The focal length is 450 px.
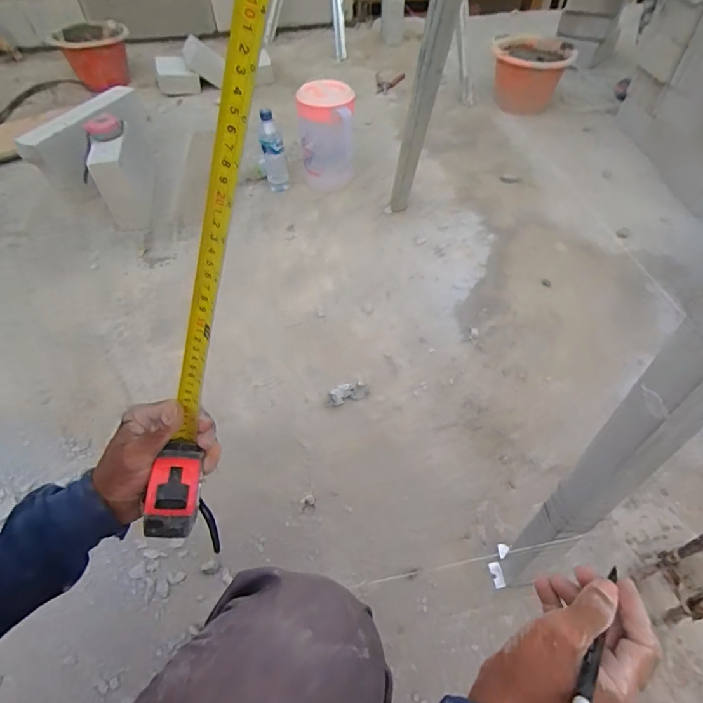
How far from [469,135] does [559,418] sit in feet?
3.758

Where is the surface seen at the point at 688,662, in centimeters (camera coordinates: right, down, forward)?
(43.9, 40.4, 60.6)

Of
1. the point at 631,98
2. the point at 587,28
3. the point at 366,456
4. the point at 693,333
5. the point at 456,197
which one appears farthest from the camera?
the point at 587,28

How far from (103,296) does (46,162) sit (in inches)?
23.07

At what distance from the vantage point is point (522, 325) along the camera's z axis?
0.979 metres

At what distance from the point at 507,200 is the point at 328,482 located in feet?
3.265

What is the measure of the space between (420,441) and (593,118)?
60.66 inches

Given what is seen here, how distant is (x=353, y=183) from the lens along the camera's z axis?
54.23 inches

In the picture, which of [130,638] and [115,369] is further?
[115,369]

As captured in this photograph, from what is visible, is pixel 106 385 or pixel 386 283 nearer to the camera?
pixel 106 385

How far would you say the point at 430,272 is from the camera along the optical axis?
3.605 feet

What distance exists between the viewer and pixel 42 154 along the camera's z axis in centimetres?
130.3

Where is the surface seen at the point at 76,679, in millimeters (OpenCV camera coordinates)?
(-357, 425, 619)

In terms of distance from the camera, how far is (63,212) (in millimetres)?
1352

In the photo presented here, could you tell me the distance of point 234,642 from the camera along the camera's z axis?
0.282 meters

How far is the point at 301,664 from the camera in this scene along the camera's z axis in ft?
0.863

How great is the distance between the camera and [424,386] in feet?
2.905

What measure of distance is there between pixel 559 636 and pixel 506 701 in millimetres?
56

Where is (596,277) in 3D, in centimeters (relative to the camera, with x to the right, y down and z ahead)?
(59.5, -18.1, 107.8)

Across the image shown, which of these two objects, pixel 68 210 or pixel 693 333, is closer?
pixel 693 333

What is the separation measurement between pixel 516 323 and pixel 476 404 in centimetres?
23.8

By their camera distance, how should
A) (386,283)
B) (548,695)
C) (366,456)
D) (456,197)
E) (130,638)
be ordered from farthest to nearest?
1. (456,197)
2. (386,283)
3. (366,456)
4. (130,638)
5. (548,695)

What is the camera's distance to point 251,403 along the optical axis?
2.865 ft
